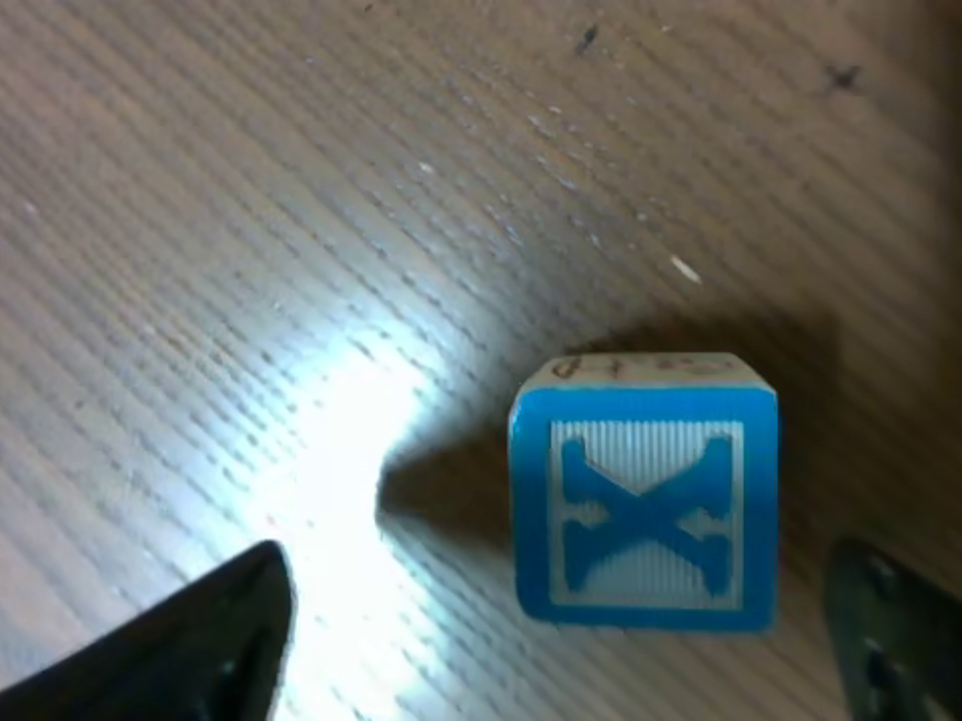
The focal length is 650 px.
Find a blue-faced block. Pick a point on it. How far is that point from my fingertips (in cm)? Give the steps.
Where the fingertips would meet: at (545, 596), depth ≈ 9.5 cm
Blue-faced block: at (644, 429), depth ≈ 7.5 cm
Ahead = object depth − fingertip depth = 7.5 − 9.5 = -2.0 cm
Right of the fingertips ≈ 1.1 cm
Down from the fingertips ≈ -2.7 cm
Total distance = √(ahead² + right² + down²) = √((-2.0)² + 1.1² + (-2.7)²) = 3.5 cm
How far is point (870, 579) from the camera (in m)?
0.078
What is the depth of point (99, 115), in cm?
11.2
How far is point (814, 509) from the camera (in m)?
0.104
